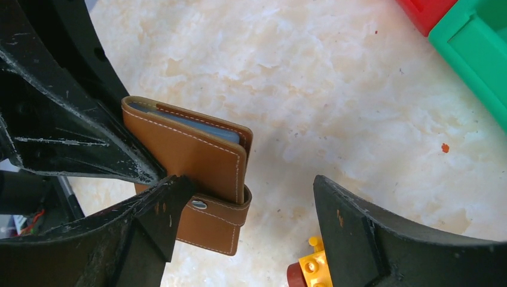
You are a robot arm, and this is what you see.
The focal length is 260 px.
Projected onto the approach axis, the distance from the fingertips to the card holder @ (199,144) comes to 0.005 meters.
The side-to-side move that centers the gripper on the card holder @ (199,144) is 0.024 meters left.
